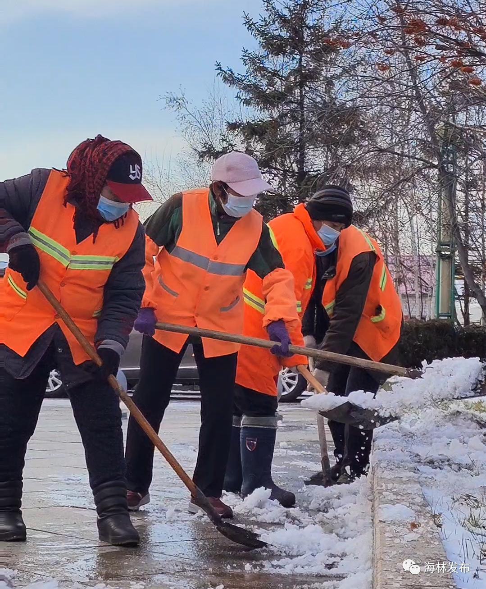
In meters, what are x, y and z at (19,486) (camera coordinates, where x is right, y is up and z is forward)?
(-0.96, -0.83, 4.23)

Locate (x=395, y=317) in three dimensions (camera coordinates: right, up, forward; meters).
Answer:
(0.97, -0.15, 6.23)

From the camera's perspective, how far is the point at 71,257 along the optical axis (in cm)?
412

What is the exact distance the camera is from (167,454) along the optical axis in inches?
171

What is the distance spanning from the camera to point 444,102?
28.9 feet

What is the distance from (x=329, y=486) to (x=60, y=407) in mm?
6422

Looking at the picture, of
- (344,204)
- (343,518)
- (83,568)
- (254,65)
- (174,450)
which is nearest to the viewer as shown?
(83,568)

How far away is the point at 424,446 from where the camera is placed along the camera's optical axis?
5.11 metres

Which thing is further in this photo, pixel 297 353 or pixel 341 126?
pixel 341 126

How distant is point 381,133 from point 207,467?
6.06m

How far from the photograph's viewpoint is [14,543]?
4.06 metres

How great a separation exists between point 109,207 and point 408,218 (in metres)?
10.5

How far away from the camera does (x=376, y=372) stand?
19.8ft

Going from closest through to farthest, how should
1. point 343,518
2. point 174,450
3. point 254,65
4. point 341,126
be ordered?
point 343,518, point 174,450, point 341,126, point 254,65

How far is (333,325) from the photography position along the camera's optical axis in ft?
19.5

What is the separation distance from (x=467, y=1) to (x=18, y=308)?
4.66 m

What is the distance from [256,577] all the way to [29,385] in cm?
126

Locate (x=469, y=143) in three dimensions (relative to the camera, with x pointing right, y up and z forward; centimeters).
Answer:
(220, 146, 952)

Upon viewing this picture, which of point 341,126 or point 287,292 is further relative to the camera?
point 341,126

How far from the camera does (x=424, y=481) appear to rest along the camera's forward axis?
167 inches

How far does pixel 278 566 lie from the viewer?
392 cm

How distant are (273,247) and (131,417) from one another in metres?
1.13

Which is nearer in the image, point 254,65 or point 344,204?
point 344,204
